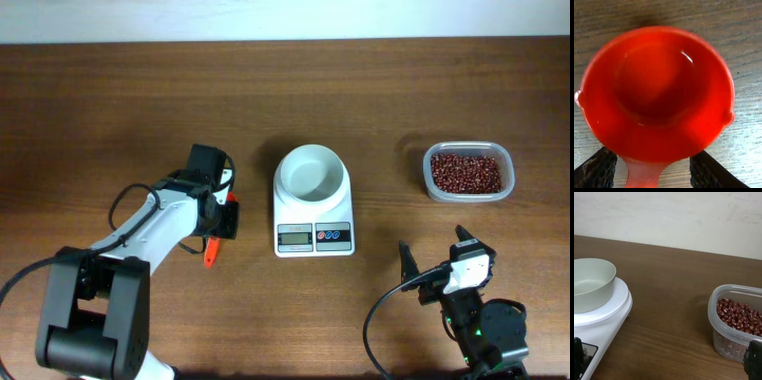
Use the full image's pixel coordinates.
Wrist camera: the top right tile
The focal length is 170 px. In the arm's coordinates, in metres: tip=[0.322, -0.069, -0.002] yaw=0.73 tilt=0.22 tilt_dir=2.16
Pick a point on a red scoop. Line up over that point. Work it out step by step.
Red scoop: pixel (656, 94)
Going straight down, the gripper lands at: (654, 154)
Error right in the picture ~ 0.000 m
Error up in the picture ~ 0.033 m
Picture right, in the arm's axes = (cos(yaw), sin(yaw)) = (cos(0.73), sin(0.73)) = (0.745, 0.667)
Picture up, in the arm's axes = (-sin(yaw), cos(yaw)) = (-0.667, 0.745)
Move = error right * picture right + error up * picture up = 0.000 * (0.745, 0.667) + 0.033 * (-0.667, 0.745) = (-0.022, 0.025) m
Target = tip + move = (0.322, -0.069) + (-0.022, 0.025) = (0.300, -0.044) m
Length of the move = sqrt((-0.022)**2 + 0.025**2) = 0.033 m
Lined up before moving (within 0.02 m)? 0.033 >= 0.02, so no
